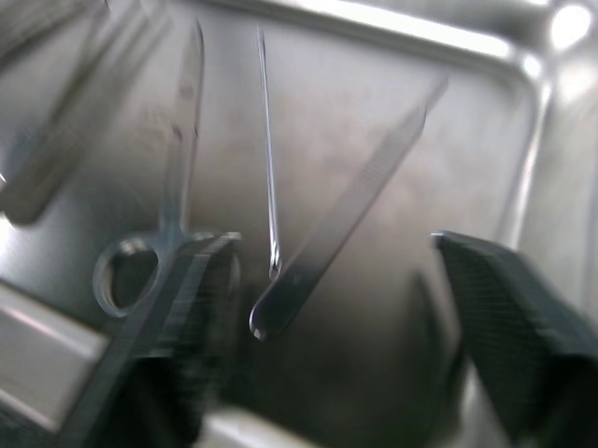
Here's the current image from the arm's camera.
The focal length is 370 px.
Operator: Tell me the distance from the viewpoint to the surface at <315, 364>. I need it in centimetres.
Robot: 10
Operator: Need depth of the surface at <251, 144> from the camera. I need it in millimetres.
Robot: 132
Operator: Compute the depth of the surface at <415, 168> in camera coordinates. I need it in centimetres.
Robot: 13
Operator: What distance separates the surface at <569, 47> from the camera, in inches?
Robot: 6
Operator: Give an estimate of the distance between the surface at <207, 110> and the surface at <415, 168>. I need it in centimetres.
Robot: 8
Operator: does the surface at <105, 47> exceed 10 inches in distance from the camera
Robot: no
